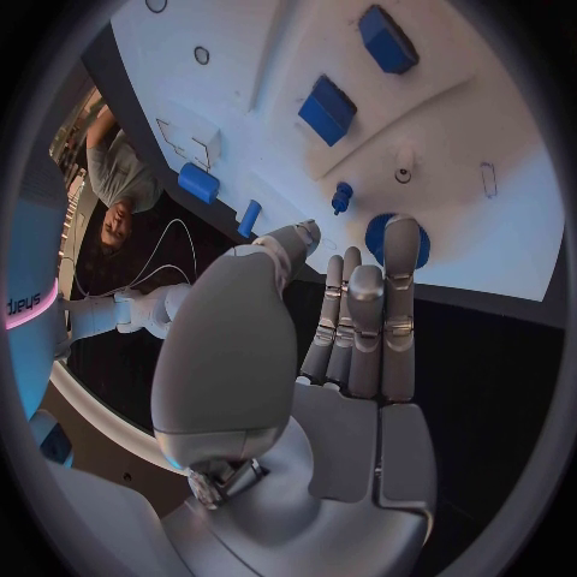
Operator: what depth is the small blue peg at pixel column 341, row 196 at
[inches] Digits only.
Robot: 4.6
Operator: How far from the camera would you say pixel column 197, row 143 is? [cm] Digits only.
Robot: 11.7
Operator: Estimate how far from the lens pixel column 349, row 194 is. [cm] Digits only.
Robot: 12.3
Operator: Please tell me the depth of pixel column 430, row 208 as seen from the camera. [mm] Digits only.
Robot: 87
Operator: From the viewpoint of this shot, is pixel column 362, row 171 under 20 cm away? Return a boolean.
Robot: true
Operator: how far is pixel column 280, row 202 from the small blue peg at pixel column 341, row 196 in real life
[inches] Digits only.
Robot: 4.0
